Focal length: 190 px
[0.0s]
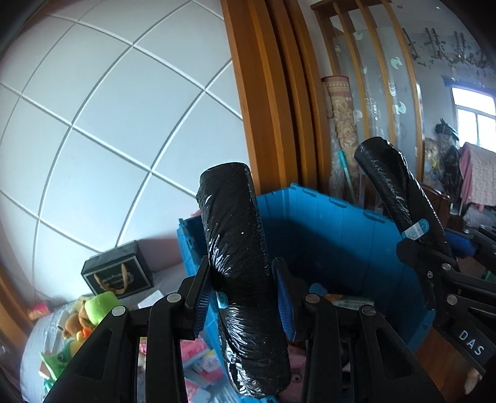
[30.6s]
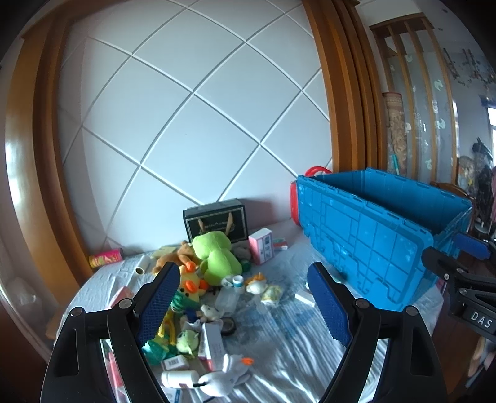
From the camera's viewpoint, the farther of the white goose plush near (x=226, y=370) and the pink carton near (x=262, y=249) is the pink carton.
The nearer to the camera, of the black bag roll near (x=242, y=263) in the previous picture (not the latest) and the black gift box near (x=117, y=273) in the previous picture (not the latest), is the black bag roll.
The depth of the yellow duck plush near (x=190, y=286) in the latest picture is 20 inches.
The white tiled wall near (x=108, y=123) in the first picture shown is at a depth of 22 inches.
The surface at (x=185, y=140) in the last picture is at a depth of 32 inches.
